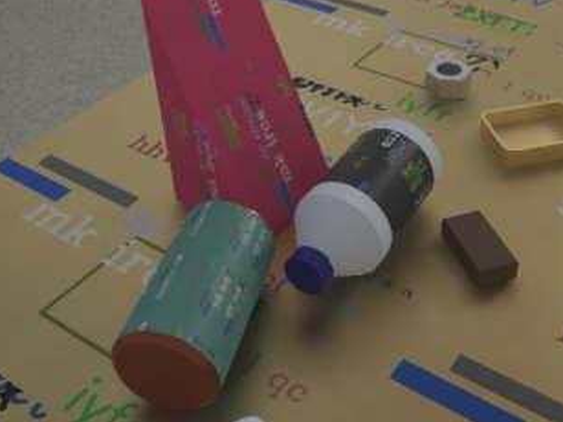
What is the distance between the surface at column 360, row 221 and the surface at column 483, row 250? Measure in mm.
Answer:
97
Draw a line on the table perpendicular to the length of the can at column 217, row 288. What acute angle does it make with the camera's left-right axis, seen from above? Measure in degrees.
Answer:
19
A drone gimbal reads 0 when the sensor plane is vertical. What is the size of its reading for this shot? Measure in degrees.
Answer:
41
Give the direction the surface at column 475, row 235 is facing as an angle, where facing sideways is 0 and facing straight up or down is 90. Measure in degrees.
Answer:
90
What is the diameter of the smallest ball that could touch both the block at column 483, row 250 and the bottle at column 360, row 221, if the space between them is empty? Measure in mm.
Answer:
18
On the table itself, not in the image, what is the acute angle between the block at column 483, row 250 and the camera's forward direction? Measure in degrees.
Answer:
13
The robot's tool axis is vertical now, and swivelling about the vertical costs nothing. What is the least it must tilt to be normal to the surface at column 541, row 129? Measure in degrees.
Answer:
0
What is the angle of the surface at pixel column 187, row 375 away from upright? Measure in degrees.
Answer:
0
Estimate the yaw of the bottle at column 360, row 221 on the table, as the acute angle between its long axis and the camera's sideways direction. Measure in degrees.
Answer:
58
